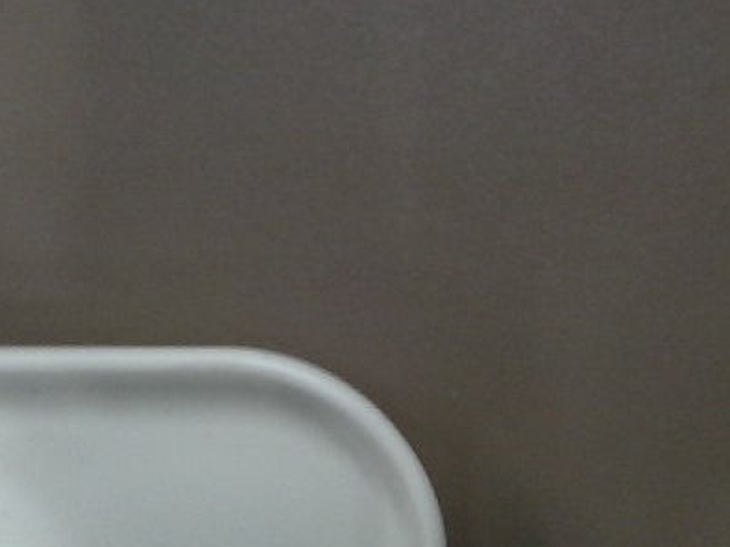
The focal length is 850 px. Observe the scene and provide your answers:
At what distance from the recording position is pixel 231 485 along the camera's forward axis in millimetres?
139

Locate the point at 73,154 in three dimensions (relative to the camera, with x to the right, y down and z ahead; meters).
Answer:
(-0.046, -0.019, 0.136)

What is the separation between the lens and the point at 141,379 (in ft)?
0.453

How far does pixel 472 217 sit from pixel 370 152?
1.9 cm

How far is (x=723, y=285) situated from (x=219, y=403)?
8.3cm

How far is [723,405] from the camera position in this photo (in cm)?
13.9

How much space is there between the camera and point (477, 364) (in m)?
0.139

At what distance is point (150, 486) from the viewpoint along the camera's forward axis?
0.139 m

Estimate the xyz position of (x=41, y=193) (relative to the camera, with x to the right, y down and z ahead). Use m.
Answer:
(-0.052, -0.013, 0.137)

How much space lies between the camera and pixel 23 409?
0.139 meters

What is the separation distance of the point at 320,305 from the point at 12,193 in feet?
0.172

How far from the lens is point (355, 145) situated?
0.440 ft

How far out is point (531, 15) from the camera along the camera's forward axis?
130 mm

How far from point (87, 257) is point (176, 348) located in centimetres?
2.0

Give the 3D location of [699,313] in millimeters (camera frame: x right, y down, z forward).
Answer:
(53, 6, 137)

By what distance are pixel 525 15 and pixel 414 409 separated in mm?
64

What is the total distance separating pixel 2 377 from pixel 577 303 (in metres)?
0.094

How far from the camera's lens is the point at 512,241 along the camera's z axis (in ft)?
0.445
